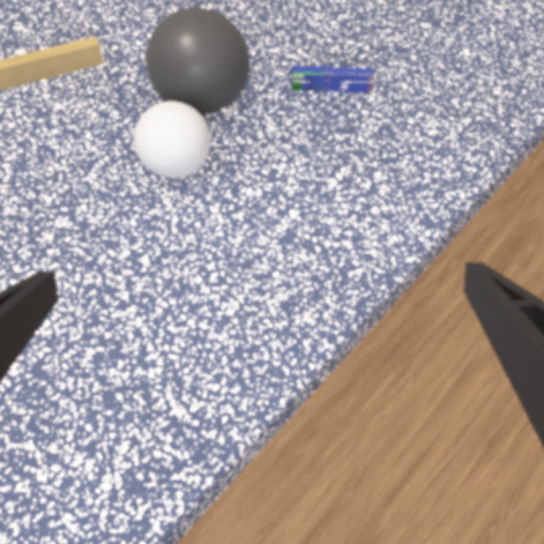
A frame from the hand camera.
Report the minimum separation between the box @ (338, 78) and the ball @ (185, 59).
Roughly 3.1 centimetres.
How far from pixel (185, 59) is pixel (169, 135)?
Roughly 4.8 centimetres.
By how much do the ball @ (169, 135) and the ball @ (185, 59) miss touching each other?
Roughly 0.5 centimetres.
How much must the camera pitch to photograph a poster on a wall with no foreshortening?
Roughly 57°.
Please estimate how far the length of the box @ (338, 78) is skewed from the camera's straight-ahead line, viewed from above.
Roughly 86°.
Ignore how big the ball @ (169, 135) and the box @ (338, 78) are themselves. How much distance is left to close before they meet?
Roughly 7.6 centimetres.
